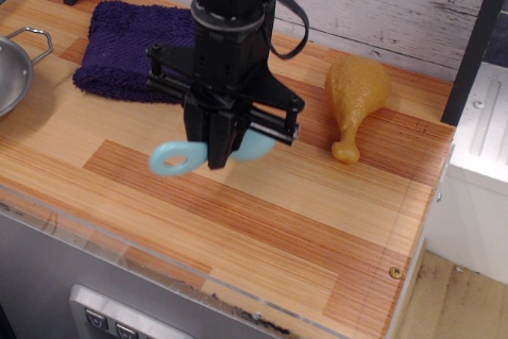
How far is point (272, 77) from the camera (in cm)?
37.6
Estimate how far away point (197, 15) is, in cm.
33.9
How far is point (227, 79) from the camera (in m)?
0.360
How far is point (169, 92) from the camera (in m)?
0.401
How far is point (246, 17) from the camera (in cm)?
33.7
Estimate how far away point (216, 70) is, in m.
0.361
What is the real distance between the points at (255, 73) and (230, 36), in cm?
4.3
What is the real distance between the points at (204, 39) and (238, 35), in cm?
2.5
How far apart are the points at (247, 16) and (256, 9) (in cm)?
1.0
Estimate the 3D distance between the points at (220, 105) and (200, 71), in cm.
2.8
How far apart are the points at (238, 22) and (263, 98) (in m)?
0.049
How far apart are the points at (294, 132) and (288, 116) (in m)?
0.011
